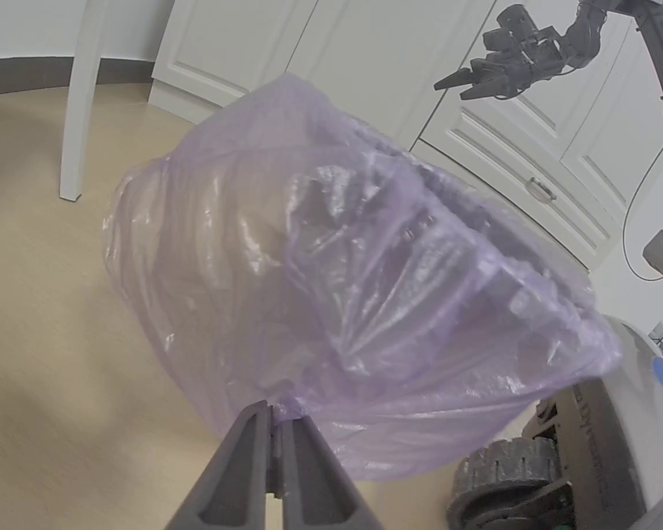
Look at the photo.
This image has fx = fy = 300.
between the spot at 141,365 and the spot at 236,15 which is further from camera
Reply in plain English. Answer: The spot at 236,15, by depth.
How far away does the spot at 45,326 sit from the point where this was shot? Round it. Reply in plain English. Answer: 7 inches from the camera.
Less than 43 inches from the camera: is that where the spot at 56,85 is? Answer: Yes
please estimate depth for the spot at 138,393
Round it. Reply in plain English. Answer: Maybe 8 inches.
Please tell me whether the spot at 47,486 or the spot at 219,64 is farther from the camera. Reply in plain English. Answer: The farther one is the spot at 219,64.
